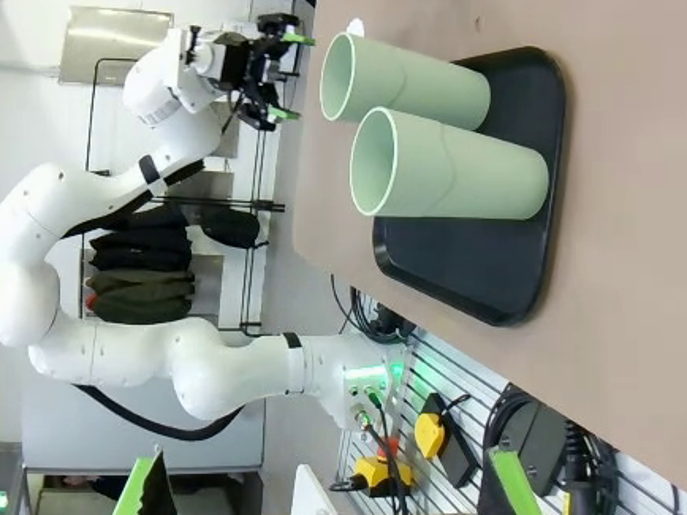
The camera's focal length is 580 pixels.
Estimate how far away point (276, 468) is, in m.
4.249
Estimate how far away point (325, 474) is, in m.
3.287
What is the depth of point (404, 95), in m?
0.513
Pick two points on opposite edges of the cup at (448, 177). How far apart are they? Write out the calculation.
Actual span ≈ 7.2 cm
Edges: (448, 216), (450, 127)
Span in the image = √((450 - 448)² + (216 - 127)²) = 89 px
